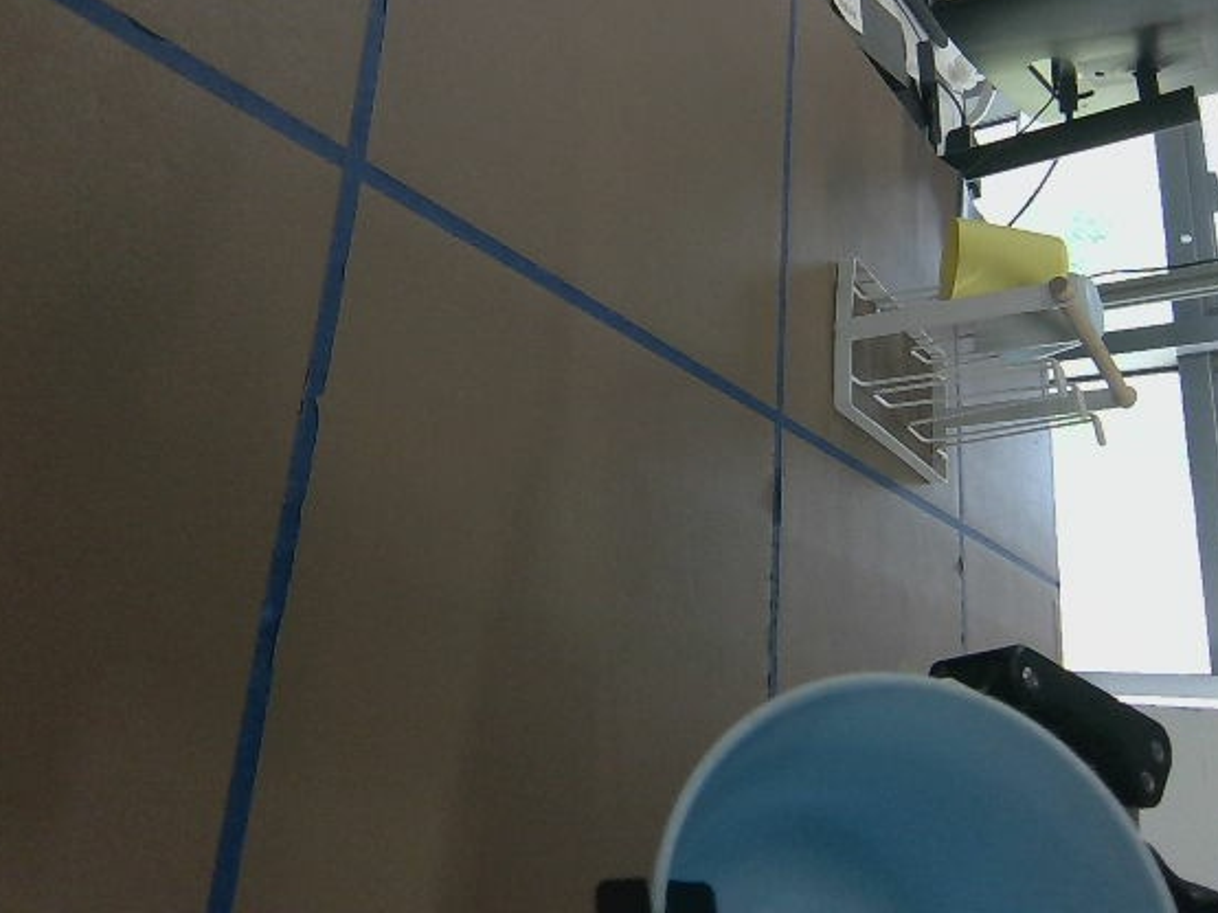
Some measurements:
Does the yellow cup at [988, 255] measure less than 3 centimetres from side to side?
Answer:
no
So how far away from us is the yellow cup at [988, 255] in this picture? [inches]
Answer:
30.5 inches
